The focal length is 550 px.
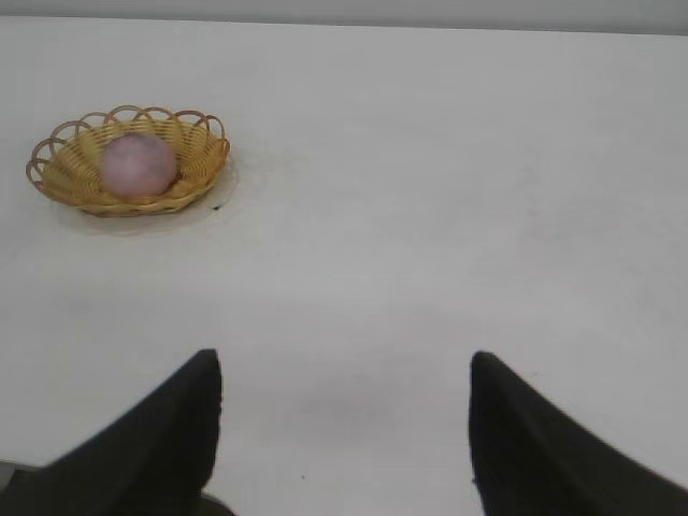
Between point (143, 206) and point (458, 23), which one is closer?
point (143, 206)

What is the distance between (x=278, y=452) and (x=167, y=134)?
31.9 centimetres

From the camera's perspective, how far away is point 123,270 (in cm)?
43.3

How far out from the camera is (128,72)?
62.7cm

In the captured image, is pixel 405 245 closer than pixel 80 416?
No

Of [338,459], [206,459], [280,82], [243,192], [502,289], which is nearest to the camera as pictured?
[206,459]

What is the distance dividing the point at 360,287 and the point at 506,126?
0.778 feet

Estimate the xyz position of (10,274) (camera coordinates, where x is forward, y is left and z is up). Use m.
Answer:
(0.436, 0.264, -0.022)

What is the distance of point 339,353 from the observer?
375 mm

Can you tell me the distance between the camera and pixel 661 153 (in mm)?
495

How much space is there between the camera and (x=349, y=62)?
24.52 inches

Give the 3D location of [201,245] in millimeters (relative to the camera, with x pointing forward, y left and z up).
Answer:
(446, 118, 1)

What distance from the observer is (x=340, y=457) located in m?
0.329

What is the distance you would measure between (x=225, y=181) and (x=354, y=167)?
0.117 meters

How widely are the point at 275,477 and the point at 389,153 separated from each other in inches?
11.94

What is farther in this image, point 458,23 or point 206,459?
point 458,23

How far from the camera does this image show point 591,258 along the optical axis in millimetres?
420

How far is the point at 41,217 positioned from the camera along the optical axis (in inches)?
18.77

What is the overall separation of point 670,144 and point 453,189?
20.6cm

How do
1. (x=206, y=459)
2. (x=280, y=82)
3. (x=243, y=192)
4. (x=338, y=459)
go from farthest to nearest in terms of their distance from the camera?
(x=280, y=82) → (x=243, y=192) → (x=338, y=459) → (x=206, y=459)

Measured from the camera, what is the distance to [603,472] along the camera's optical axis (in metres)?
0.076

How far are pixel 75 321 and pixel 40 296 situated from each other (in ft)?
0.138

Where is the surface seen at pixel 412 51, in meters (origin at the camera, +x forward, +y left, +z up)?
(0.633, -0.074, 0.224)
